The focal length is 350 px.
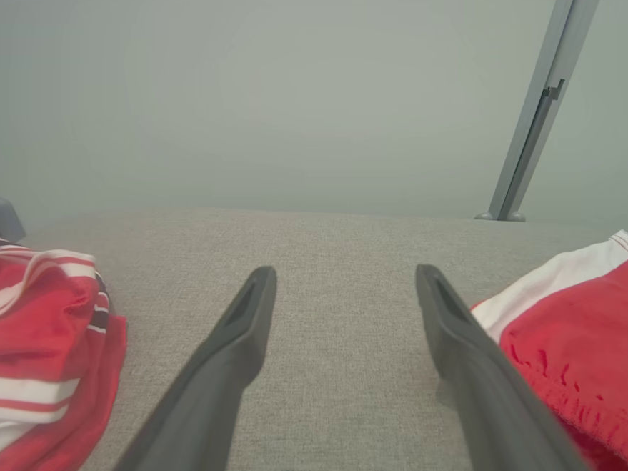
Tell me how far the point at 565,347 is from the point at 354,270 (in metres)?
0.168

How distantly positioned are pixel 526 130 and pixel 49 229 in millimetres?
744

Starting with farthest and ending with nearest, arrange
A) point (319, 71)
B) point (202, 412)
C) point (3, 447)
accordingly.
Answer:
point (319, 71) → point (3, 447) → point (202, 412)

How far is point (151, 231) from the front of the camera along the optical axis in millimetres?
376

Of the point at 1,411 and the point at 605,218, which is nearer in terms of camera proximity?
the point at 1,411

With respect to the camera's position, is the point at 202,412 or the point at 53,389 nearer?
the point at 202,412

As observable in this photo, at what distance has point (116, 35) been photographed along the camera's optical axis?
56.4cm

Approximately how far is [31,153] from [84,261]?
0.612 metres

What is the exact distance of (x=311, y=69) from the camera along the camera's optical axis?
22.96 inches

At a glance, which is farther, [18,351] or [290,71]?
[290,71]

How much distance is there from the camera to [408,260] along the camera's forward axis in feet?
1.053

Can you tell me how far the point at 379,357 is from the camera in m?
0.223

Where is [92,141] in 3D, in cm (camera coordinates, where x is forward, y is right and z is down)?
(64.9, -38.1, -16.3)

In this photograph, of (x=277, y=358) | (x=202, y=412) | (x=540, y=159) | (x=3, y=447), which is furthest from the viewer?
(x=540, y=159)

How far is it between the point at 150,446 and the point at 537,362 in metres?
0.192

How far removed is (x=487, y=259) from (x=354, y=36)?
16.55 inches

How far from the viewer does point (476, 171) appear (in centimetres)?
66.5

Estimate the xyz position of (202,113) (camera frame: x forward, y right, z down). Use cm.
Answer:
(62.3, -18.6, -20.5)

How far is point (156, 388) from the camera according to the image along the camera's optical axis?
0.210m

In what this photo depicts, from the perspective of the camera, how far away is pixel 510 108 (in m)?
0.602

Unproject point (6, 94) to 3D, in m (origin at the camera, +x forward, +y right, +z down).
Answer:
(0.609, -0.496, -0.228)

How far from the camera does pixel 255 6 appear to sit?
54.1 cm

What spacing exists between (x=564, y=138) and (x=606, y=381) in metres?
0.621
